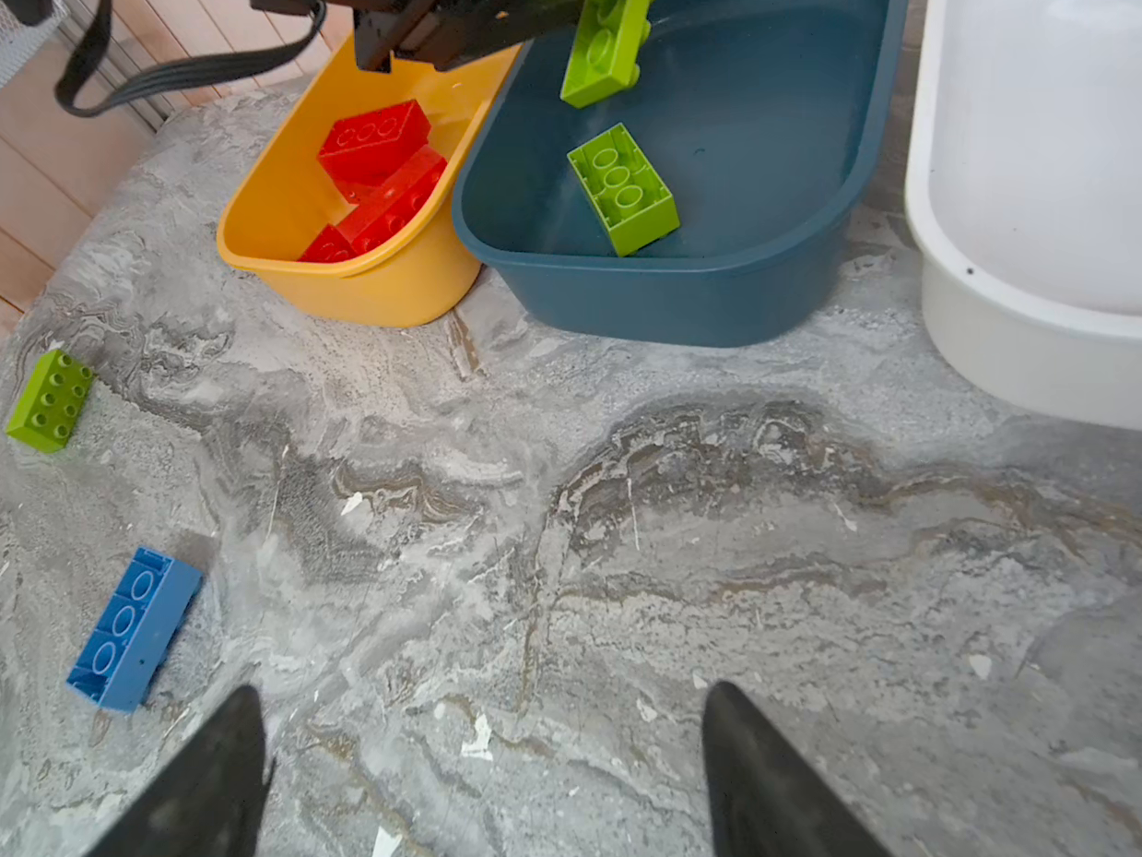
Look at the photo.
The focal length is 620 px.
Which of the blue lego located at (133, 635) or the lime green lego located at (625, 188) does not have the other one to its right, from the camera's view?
The lime green lego
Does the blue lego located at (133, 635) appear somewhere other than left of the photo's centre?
No
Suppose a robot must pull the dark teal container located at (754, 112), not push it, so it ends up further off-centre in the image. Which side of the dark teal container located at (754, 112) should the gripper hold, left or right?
Right
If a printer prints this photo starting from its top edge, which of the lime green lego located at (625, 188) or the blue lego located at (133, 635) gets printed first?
The lime green lego
